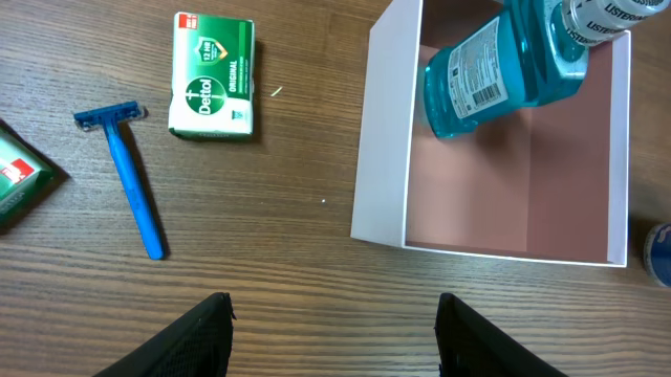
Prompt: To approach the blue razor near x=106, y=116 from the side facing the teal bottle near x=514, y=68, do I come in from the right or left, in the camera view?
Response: right

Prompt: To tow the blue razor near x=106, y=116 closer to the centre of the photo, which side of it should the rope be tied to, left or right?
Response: right

